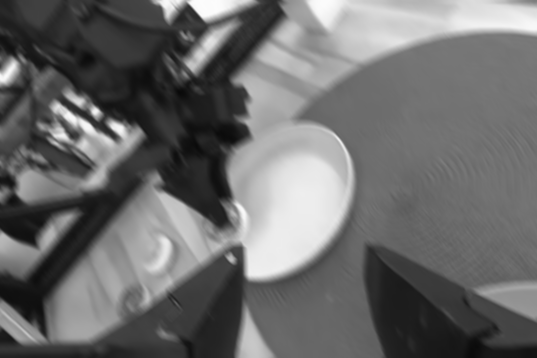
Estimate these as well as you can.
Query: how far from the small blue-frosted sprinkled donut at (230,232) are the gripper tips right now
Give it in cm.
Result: Looks like 29.3 centimeters.
